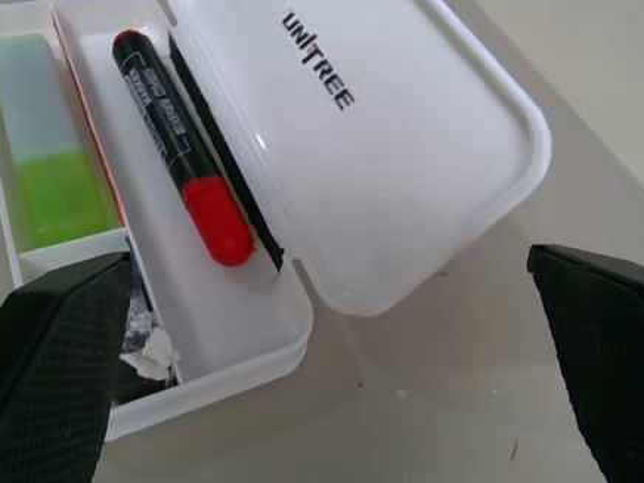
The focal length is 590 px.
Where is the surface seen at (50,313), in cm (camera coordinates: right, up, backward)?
(-3.3, -0.9, -6.9)

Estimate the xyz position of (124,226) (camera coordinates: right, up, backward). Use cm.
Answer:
(-7.1, 0.5, -20.6)

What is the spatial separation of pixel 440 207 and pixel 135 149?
134mm

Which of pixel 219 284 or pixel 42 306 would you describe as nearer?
pixel 42 306

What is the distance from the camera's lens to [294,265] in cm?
21.3

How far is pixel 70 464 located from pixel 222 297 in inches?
5.35

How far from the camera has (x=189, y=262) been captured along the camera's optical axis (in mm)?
214

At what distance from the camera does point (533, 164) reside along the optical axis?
0.157 metres

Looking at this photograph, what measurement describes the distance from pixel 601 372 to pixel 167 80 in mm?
215

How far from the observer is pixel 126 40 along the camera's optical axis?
10.20 inches

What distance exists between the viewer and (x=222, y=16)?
0.248 metres

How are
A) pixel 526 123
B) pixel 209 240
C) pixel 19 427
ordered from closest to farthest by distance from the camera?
pixel 19 427 < pixel 526 123 < pixel 209 240

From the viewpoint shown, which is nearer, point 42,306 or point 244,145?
point 42,306

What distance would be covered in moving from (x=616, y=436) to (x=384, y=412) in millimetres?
114

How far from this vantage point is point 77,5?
266 millimetres

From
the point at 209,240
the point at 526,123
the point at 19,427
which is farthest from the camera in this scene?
the point at 209,240

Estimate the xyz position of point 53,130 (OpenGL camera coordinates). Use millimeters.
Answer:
(-106, 44, -223)

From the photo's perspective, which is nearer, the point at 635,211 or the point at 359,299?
the point at 359,299

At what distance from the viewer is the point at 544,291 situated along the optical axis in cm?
10.2

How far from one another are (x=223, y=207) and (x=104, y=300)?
131 millimetres

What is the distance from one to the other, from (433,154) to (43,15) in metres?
0.200

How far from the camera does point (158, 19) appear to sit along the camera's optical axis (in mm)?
273

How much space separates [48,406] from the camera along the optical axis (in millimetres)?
65
